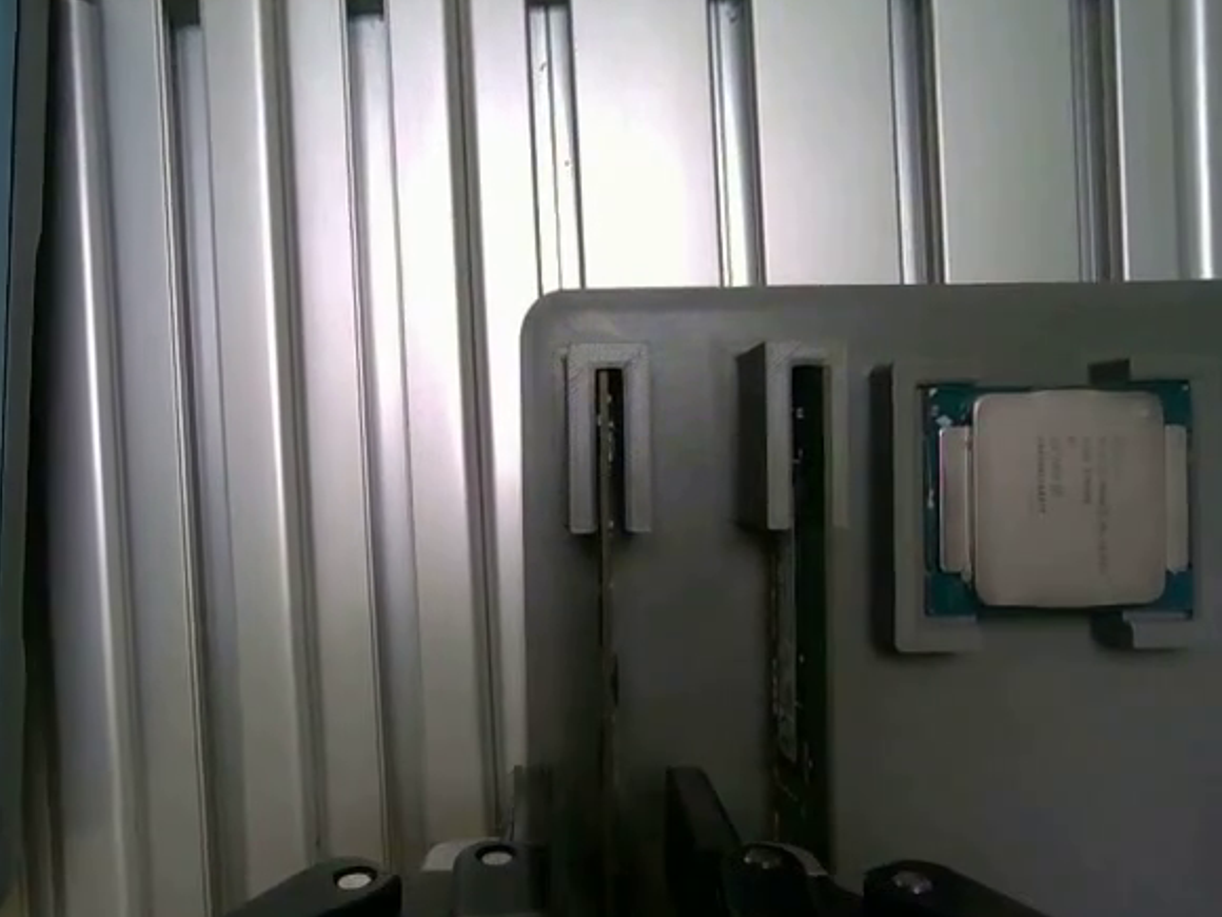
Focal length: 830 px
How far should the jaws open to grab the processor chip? 1.5 inches
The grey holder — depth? 6.9 inches
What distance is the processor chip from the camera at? 6.3 inches
